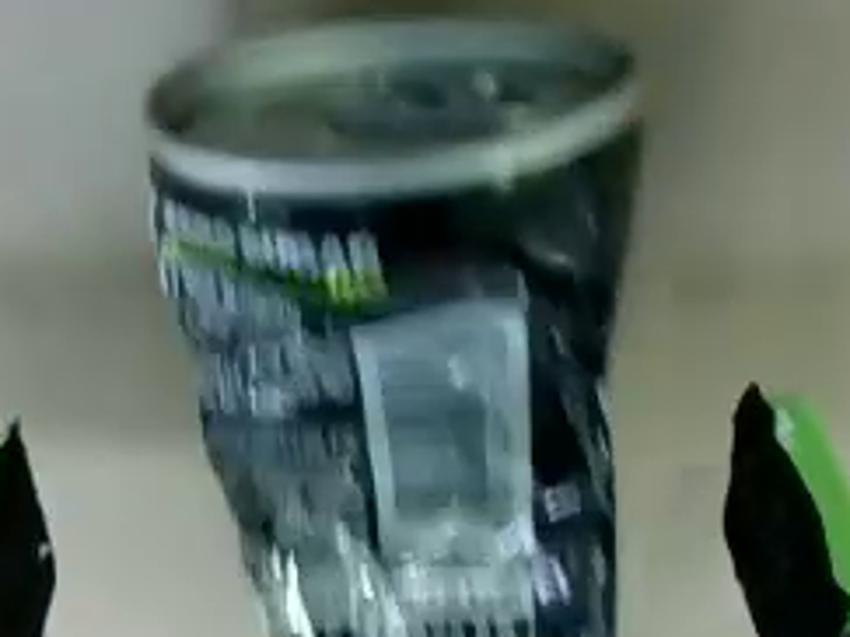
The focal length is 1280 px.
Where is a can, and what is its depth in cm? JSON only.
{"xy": [393, 201], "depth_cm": 11.5}
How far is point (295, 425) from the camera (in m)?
0.124
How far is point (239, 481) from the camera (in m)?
0.131
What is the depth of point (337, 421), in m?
0.123
